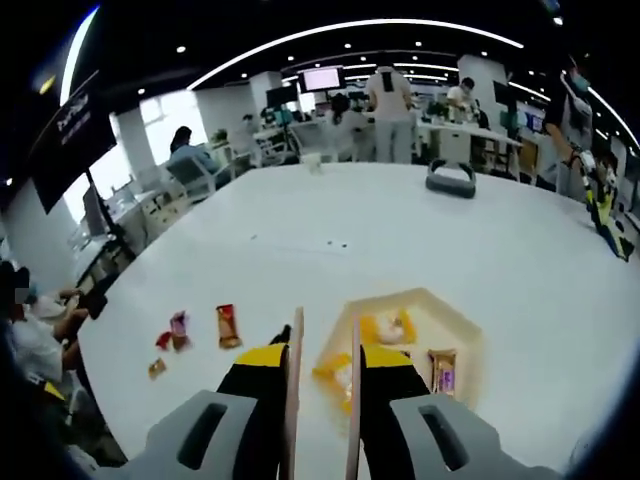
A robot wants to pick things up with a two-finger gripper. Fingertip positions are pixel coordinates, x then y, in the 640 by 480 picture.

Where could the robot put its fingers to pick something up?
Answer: [[216, 330], [242, 322]]

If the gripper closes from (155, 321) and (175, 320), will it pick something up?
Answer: No

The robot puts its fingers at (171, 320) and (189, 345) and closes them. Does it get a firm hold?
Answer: Yes

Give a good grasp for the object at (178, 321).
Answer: [[170, 334], [189, 327]]

